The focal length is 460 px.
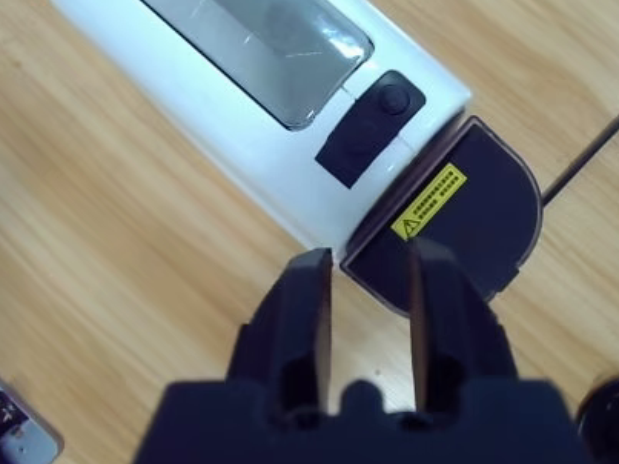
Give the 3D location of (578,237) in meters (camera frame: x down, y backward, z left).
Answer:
(0.004, -0.377, -0.234)

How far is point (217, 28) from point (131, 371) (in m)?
0.315

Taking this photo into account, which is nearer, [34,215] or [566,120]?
[566,120]

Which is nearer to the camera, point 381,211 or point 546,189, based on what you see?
point 381,211

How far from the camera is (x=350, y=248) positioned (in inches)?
9.12

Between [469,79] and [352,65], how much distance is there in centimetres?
26.3

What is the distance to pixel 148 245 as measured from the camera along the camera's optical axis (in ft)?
1.381

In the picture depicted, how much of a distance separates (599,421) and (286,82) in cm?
36.9

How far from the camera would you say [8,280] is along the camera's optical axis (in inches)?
16.95

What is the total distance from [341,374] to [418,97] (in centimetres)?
27.0

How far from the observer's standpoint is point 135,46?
0.220 metres

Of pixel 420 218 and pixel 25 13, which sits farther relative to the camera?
pixel 25 13

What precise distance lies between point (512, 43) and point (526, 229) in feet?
0.853

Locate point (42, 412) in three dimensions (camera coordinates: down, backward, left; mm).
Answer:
(158, -412, 233)

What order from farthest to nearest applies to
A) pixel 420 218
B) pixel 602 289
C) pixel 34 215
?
pixel 34 215 → pixel 602 289 → pixel 420 218

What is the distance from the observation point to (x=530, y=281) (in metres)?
0.377

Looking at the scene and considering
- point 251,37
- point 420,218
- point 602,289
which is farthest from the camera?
point 602,289

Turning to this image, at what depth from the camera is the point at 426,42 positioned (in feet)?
1.367

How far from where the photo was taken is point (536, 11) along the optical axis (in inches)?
16.08

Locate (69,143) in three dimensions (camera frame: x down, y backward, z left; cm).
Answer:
(-7.7, -44.1, 21.2)

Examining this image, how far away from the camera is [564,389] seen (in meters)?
0.363

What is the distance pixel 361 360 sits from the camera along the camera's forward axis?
38.6 centimetres

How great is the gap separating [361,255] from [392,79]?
0.086 m
